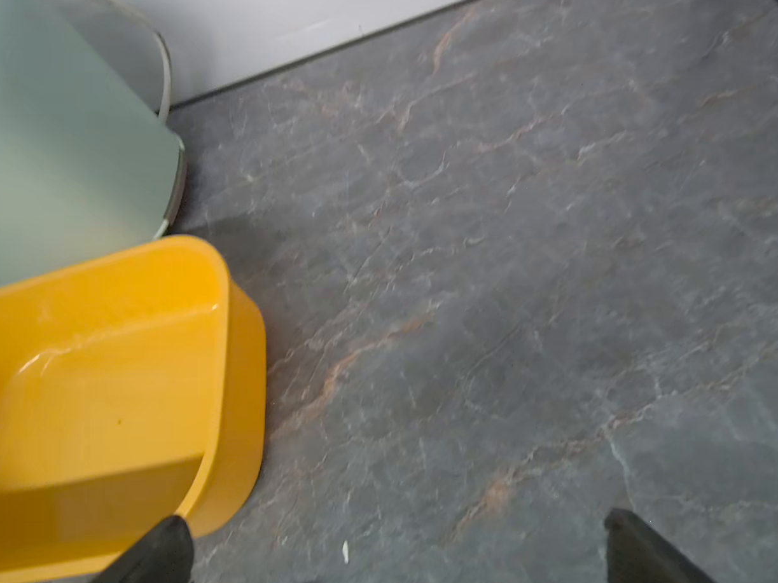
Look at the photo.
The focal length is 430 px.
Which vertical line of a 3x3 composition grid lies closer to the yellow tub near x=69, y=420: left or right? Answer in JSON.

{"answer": "left"}

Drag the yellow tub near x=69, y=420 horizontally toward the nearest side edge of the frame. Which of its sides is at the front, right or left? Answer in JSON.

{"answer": "left"}

